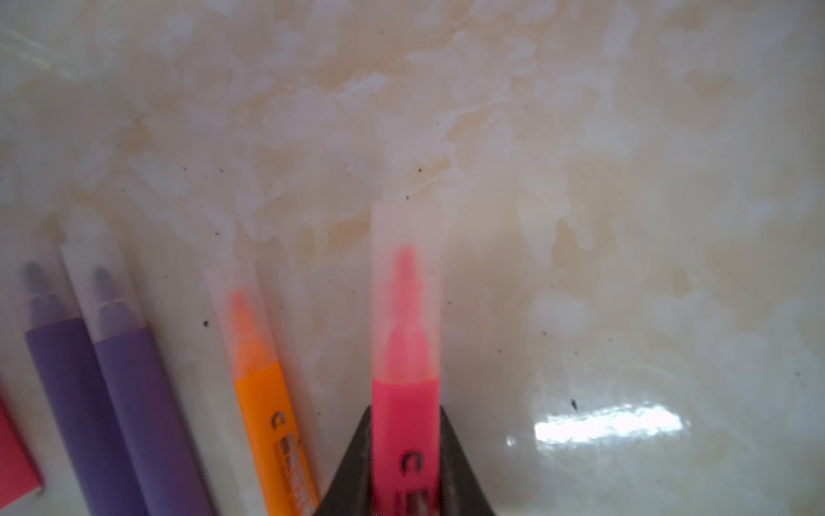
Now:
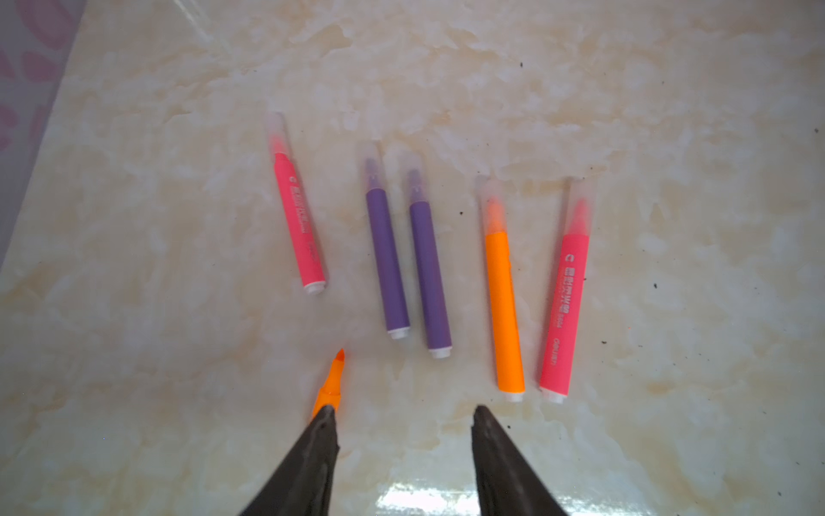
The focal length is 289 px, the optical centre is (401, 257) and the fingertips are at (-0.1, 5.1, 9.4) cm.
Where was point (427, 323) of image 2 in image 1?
out of view
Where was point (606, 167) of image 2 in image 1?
[448, 158]
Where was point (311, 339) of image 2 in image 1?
out of view
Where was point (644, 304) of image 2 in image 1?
[555, 446]
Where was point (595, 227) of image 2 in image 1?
[440, 305]
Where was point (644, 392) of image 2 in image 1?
out of view
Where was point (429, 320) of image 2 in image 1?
out of view
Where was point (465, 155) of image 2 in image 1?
[190, 204]
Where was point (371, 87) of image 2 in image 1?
[14, 106]
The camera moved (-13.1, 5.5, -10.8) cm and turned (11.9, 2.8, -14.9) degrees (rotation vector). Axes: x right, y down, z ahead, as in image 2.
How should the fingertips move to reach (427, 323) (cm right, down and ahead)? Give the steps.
Same point in image 1: out of view, so can't triangulate
Depth ≈ 18.7 cm
Right of the camera ≈ 1.7 cm
Down from the camera ≈ 4.0 cm
From the fingertips = (right, down, depth) - fingertips = (1.7, 4.0, 18.7) - (-0.1, 5.1, 9.4) = (1.8, -1.1, 9.3) cm
Between the fingers? no
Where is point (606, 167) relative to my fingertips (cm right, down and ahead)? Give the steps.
Same point in image 1: (448, 158)
Lens distortion: small
Corrected for the turn = (448, 158) rotated by (-11.9, -2.8, 14.9) degrees = (447, 234)
Parallax in x = 447 - 606 = -159 px
Pixels from centre = 447 - 401 = 46 px
Depth = (focal length * move right - pixels from centre * move ahead) / parallax = (289 * (-13.1) - 46 * (-10.8)) / (-159) = (-3785.9 - (-496.8)) / (-159) = -3289.1 / (-159) = 20.7 cm
Right of the camera ≈ 14.7 cm
Down from the camera ≈ -6.1 cm
From the fingertips = (right, down, depth) - fingertips = (14.7, -6.1, 20.7) - (-0.1, 5.1, 9.4) = (14.8, -11.2, 11.3) cm
Between the fingers? no
